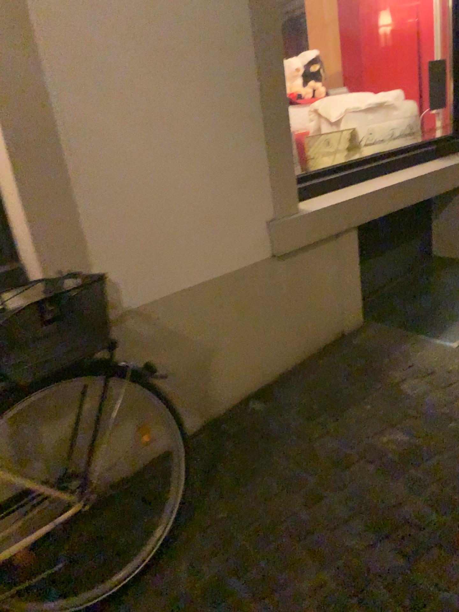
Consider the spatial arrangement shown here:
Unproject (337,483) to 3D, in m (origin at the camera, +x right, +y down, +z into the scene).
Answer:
(0.37, 0.63, 1.74)

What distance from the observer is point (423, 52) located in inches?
134

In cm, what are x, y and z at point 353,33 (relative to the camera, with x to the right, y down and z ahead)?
(96, -203, 389)

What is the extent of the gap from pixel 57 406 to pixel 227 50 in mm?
1415

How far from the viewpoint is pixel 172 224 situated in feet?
6.13

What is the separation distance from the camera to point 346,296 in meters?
2.62

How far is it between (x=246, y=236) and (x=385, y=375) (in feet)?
2.87

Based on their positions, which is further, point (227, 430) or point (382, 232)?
point (382, 232)

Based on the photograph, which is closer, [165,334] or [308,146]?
[165,334]

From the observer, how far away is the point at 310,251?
238 cm

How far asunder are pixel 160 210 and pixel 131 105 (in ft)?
1.19

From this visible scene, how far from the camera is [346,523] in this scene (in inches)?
62.3

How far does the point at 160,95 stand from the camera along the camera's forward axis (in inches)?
68.5

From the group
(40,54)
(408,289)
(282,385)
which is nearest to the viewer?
(40,54)

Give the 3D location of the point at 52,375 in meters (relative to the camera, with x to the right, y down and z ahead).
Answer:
(-0.44, 0.19, 1.28)

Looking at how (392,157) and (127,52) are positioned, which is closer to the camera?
(127,52)

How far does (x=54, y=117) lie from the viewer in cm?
152

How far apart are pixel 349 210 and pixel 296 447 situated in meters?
1.17

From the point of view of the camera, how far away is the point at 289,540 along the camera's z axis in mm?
1554

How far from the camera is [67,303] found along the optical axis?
3.90ft

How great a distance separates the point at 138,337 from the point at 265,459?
659 millimetres

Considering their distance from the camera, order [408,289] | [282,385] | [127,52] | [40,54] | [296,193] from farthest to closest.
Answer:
[408,289], [296,193], [282,385], [127,52], [40,54]

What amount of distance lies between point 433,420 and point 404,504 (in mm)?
438
